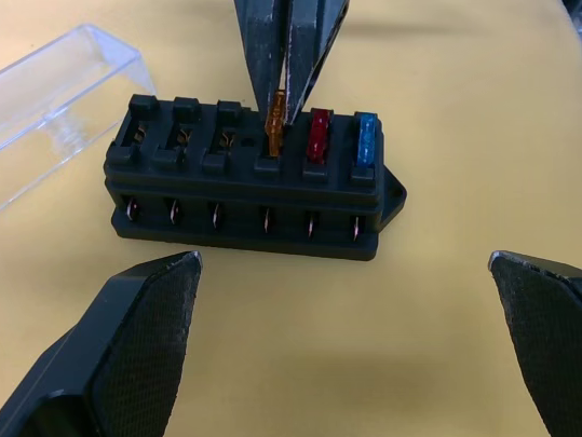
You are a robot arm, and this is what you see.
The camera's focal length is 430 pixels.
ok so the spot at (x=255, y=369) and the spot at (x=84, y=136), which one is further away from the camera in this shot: The spot at (x=84, y=136) is more distant.
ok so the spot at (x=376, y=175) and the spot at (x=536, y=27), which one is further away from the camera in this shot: The spot at (x=536, y=27) is more distant.
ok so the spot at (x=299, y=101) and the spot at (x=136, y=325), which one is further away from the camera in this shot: The spot at (x=299, y=101) is more distant.
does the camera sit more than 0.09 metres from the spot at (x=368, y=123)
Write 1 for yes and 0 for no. 1
